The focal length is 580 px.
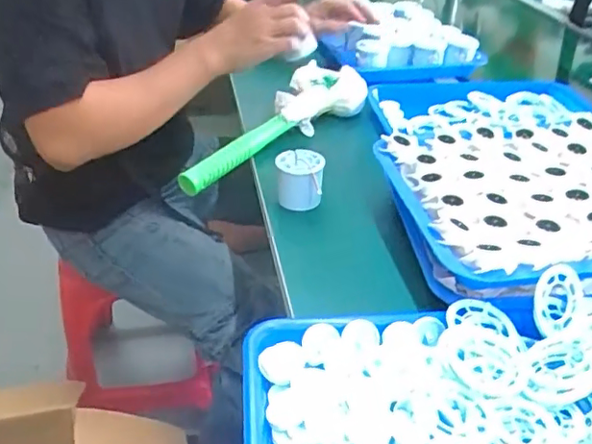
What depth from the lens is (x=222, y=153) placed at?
75.0 cm

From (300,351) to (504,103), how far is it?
24.25 inches

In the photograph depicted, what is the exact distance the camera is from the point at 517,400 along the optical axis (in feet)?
1.347

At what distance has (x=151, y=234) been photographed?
3.109ft

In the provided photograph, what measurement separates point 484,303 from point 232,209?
73.7 cm

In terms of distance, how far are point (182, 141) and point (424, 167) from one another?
1.812 ft

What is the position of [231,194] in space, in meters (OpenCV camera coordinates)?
(-0.125, -0.053, 1.112)

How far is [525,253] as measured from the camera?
0.484 meters

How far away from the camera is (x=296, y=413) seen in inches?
16.22

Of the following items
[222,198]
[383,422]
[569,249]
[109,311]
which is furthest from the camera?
[109,311]

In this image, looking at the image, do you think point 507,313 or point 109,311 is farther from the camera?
point 109,311

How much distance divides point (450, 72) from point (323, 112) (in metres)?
0.298

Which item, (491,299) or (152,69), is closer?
(491,299)

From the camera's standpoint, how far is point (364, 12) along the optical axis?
42.63 inches

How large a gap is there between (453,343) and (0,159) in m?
2.305

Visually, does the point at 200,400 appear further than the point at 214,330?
Yes

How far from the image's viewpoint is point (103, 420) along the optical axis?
0.804 meters

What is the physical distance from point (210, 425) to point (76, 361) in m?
0.471

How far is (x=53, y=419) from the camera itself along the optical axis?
0.803 meters

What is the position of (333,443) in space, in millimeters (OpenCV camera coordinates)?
(25, 152, 396)

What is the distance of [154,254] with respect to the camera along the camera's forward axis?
94.6 cm

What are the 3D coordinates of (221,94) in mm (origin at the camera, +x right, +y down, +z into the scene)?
(-138, -236, 1073)

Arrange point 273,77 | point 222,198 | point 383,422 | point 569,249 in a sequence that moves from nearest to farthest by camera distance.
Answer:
point 383,422
point 569,249
point 273,77
point 222,198
